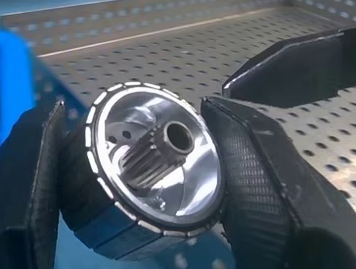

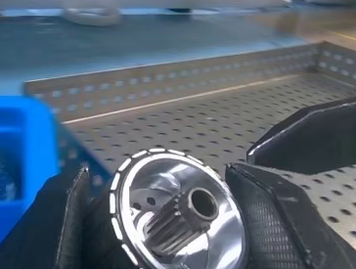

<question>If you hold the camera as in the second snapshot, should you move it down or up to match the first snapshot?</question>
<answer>down</answer>
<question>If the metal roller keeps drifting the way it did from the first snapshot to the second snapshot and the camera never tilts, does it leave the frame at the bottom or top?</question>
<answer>bottom</answer>
